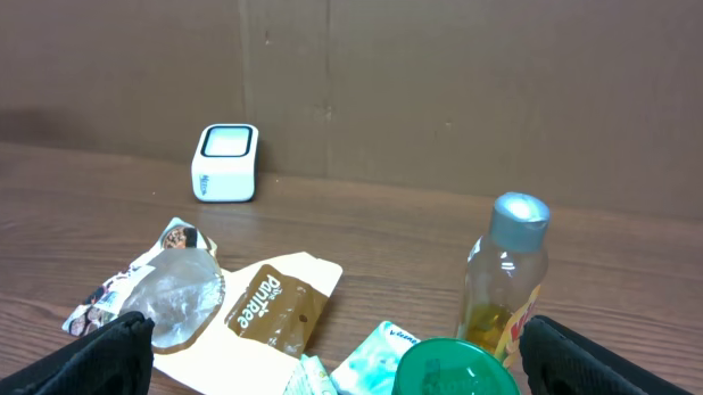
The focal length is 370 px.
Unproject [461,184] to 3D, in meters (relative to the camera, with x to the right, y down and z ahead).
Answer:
(0.182, -0.021, 0.613)

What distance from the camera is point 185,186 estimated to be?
23.64 inches

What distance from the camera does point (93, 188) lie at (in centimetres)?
57.8

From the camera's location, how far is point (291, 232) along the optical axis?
484 mm

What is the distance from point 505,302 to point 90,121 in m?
0.810

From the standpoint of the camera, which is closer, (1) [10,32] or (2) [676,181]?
(2) [676,181]

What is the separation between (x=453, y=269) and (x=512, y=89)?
11.44 inches

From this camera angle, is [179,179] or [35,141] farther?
[35,141]

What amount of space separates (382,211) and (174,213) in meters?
0.298

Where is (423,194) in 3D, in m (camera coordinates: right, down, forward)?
(0.119, -0.006, 0.609)

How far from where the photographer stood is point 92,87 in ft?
2.238

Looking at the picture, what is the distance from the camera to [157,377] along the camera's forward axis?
11.11 inches

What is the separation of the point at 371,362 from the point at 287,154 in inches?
17.67

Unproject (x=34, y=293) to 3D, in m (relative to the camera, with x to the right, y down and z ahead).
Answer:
(-0.316, 0.095, 0.359)

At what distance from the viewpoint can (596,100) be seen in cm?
52.4

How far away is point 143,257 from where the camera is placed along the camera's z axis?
14.47 inches

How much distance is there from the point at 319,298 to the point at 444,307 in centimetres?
13.0

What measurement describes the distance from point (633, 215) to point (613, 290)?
23.6 cm

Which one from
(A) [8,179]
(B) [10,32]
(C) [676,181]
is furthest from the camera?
(B) [10,32]

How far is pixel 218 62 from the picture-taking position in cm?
61.1

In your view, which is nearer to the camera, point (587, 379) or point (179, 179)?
point (587, 379)

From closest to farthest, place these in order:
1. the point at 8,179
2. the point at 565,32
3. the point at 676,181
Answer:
1. the point at 565,32
2. the point at 676,181
3. the point at 8,179

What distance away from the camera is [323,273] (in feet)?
1.144
